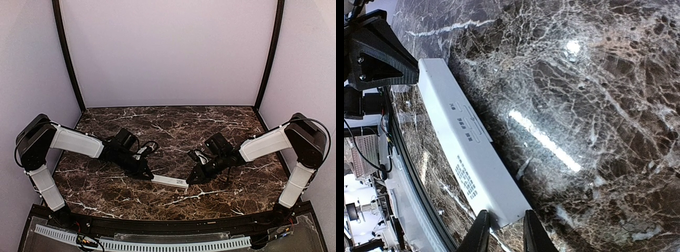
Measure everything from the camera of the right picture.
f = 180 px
- Would you say the cover panel located at 470,123 is wider than 1.9 cm?
[A] Yes
[B] No
- A
- Could you estimate how far the cover panel located at 470,123 is from the camera?
[A] 12 cm
[B] 6 cm
- A
